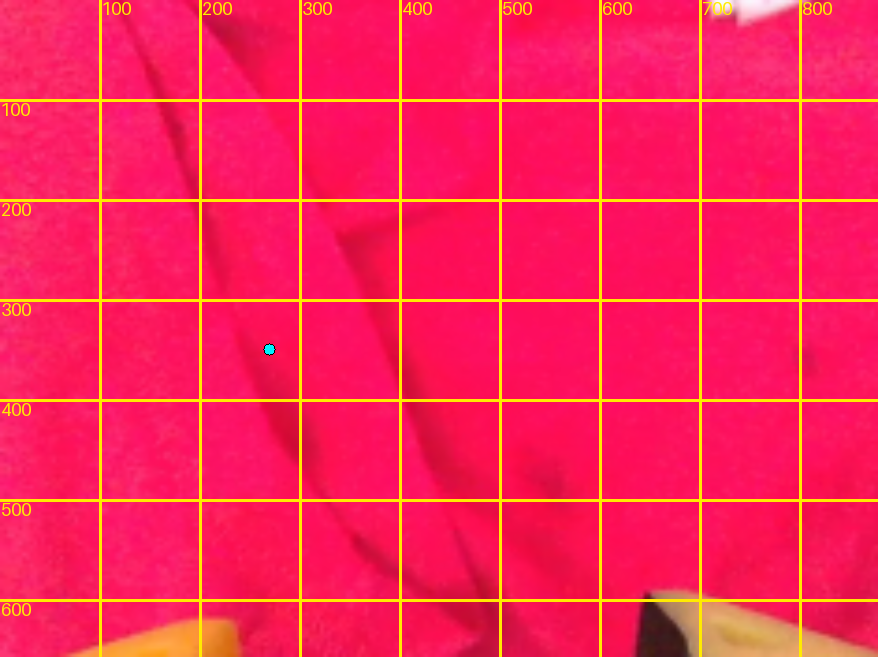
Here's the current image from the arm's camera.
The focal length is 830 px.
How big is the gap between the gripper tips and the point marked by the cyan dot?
9.3 centimetres.
